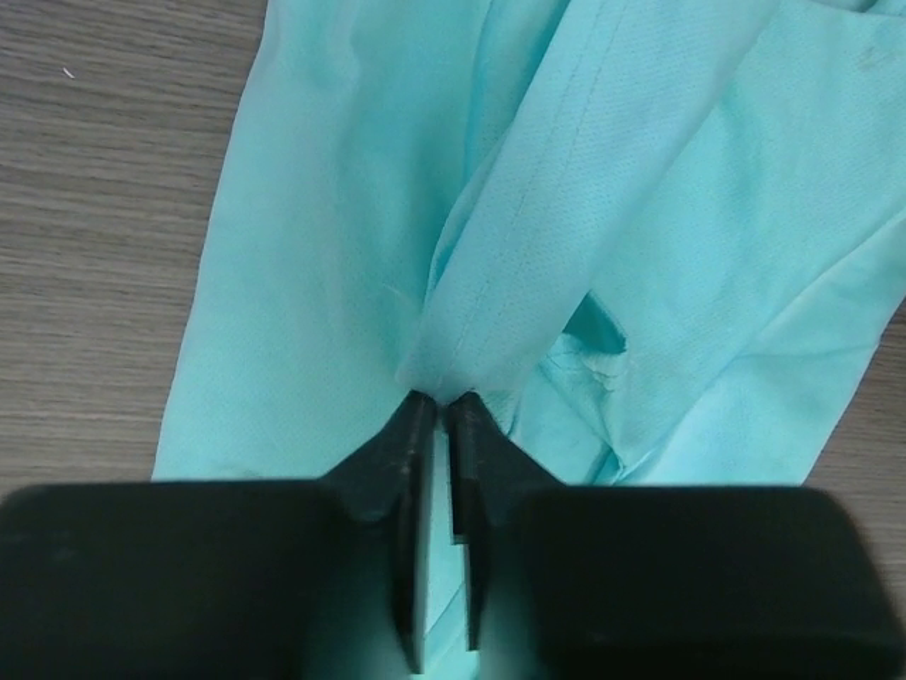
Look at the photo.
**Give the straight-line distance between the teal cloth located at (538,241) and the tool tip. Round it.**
Roughly 5 cm.

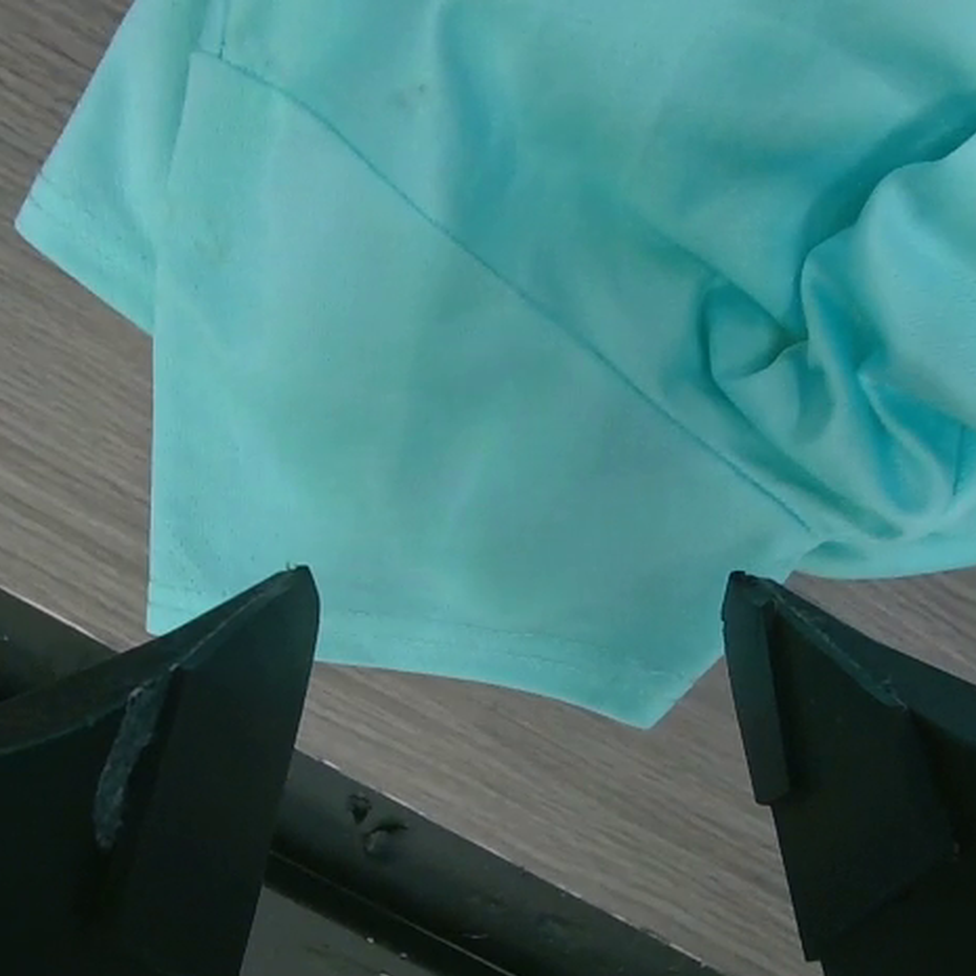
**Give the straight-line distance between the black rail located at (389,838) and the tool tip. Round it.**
Roughly 12 cm.

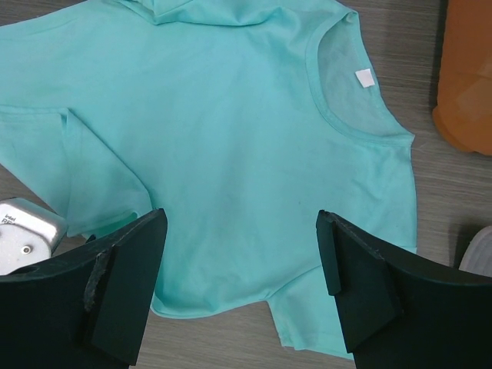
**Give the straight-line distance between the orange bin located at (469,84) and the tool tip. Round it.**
Roughly 29 cm.

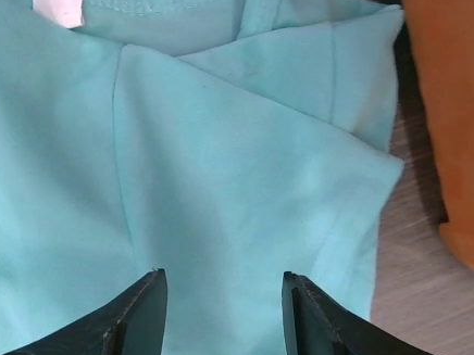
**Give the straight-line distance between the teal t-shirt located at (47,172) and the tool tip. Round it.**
Roughly 11 cm.

